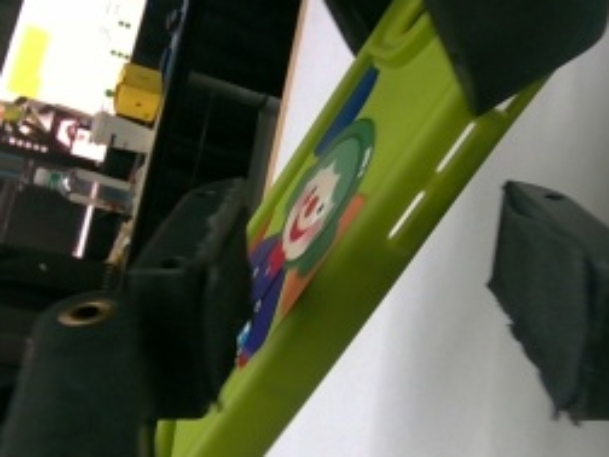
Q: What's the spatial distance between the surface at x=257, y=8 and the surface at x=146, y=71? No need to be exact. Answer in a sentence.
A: Taking depth into account, the surface at x=257, y=8 and the surface at x=146, y=71 are 103 centimeters apart.
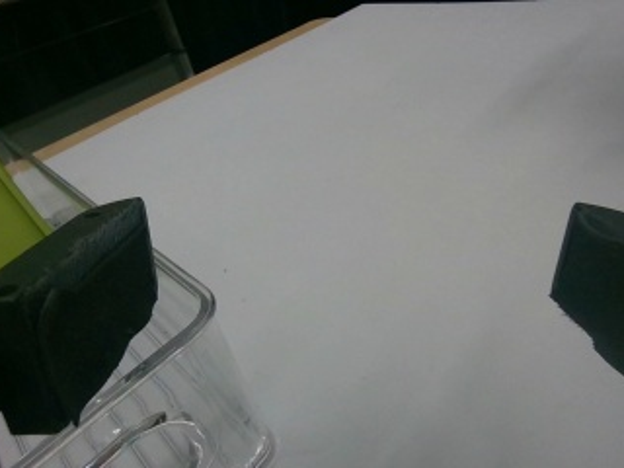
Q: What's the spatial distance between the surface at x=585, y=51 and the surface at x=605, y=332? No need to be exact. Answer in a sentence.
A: Taking depth into account, the surface at x=585, y=51 and the surface at x=605, y=332 are 40 centimeters apart.
